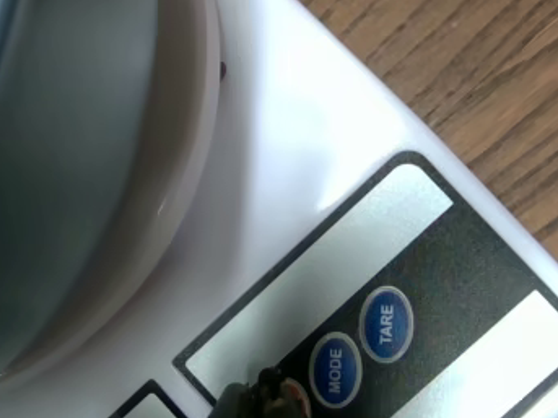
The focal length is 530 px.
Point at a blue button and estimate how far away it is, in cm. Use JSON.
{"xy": [386, 316], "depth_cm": 10.9}
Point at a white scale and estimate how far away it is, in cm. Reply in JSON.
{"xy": [339, 200], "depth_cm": 11.0}
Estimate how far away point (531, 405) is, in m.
0.106
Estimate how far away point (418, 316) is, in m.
0.108
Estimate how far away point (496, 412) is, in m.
0.107
